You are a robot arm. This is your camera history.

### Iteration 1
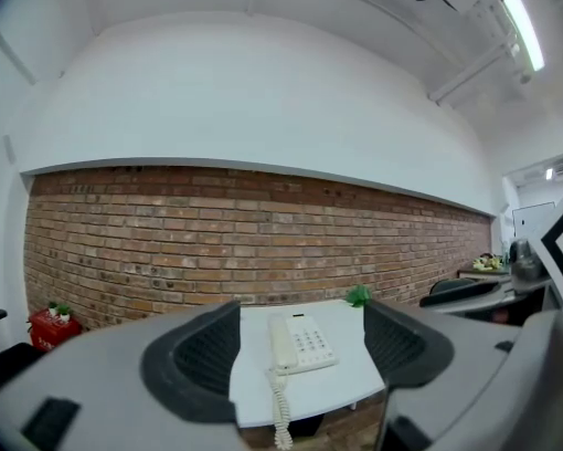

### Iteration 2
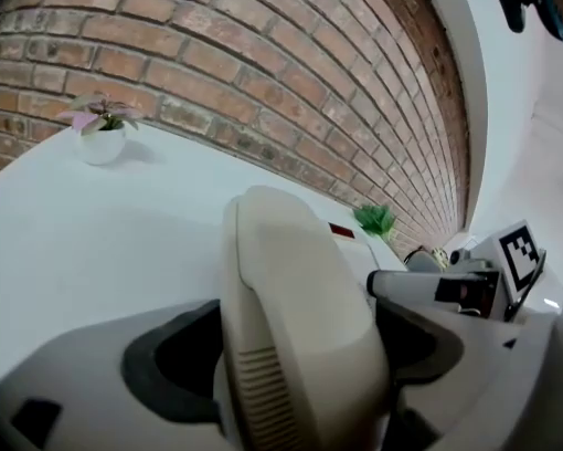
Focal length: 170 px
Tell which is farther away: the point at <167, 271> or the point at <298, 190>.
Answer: the point at <298, 190>
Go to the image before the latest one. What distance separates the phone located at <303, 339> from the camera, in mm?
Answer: about 406 millimeters
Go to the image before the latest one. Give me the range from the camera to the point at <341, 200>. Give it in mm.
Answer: about 935 millimeters
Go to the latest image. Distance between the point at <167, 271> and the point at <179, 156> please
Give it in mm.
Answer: about 205 millimeters
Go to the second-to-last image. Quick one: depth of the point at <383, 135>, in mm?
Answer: about 917 millimeters
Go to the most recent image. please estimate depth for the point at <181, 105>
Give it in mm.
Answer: about 252 millimeters
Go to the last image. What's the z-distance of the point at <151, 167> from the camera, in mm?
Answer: about 185 millimeters
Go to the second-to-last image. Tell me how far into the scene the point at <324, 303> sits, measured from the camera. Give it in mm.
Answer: about 798 millimeters
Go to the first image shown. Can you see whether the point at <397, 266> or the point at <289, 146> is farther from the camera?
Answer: the point at <397, 266>
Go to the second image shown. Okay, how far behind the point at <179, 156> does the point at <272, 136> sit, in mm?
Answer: about 106 millimeters
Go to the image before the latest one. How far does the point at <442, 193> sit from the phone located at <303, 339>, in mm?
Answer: about 1498 millimeters
